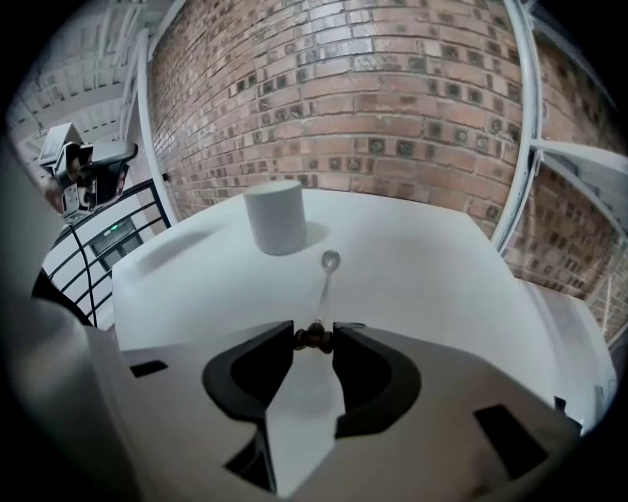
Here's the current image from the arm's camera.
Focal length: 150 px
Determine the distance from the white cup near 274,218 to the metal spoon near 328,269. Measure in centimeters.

Approx. 9.5 centimeters

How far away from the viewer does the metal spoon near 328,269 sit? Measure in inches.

Approx. 7.6 inches

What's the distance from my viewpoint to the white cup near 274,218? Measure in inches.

Approx. 7.2 inches

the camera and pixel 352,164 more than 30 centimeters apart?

Yes

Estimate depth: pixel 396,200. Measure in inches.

Approx. 15.8 inches

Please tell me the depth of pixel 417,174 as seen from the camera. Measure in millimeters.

Approx. 352 millimeters

